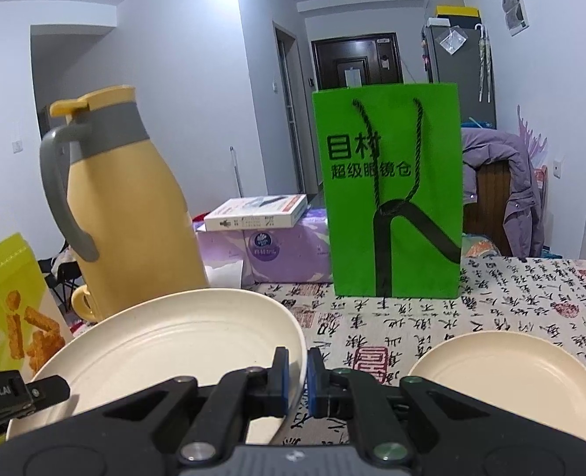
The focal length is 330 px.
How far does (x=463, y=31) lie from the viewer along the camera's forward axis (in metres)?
2.162

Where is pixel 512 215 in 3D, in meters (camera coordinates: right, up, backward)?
(0.706, 0.093, -0.888)

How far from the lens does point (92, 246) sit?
25.9cm

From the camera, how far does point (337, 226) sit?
0.420 meters

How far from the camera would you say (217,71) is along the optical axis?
97.48 inches

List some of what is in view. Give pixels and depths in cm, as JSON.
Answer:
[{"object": "patterned tablecloth", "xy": [515, 295], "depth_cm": 37.8}, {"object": "cream plate", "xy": [172, 348], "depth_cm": 20.2}, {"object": "tall yellow thermos jug", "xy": [119, 207], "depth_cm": 27.2}, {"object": "green paper bag", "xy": [387, 194], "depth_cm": 38.5}]

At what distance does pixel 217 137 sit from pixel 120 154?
2597 mm

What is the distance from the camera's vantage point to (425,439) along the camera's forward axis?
5.8cm

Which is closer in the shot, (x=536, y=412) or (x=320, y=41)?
(x=536, y=412)

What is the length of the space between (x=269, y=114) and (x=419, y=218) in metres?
2.731

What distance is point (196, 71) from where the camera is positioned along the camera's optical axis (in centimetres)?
251.7

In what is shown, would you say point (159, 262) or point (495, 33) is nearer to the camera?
point (159, 262)

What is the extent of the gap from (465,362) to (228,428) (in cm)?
30.5

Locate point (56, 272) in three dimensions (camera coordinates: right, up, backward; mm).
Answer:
(-1544, -171, -1729)

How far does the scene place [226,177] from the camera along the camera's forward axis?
2817 mm

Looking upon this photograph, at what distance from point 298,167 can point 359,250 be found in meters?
3.365

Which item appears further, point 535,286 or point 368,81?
point 368,81

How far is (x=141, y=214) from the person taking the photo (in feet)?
0.937
